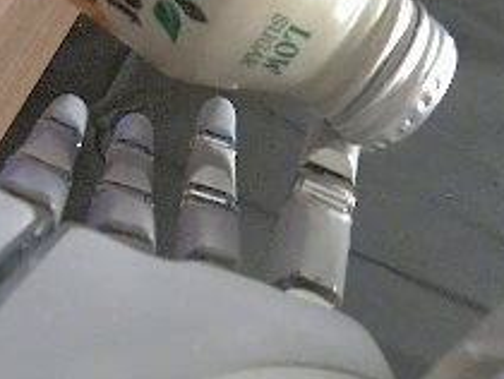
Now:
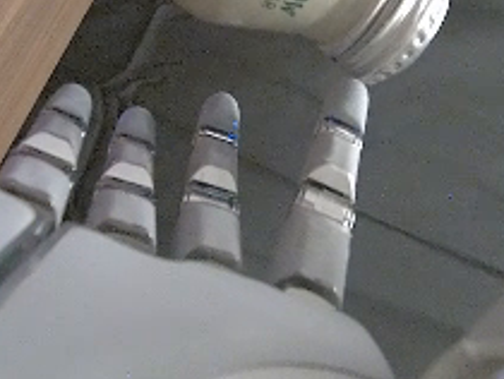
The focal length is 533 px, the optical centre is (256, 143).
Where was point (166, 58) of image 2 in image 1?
[146, 86]
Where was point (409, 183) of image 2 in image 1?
[392, 217]
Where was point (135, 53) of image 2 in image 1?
[114, 80]
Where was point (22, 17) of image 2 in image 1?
out of view
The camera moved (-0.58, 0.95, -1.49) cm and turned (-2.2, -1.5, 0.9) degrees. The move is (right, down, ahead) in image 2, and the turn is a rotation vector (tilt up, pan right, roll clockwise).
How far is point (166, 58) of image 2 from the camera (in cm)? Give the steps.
Same point in image 1: (146, 86)
Lens distortion: small, but non-square pixels can throw off triangulation
Depth by eye ≈ 63.6 cm
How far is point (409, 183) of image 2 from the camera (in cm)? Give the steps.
Same point in image 1: (392, 217)
Lens distortion: small, but non-square pixels can throw off triangulation
Depth by eye ≈ 68.2 cm
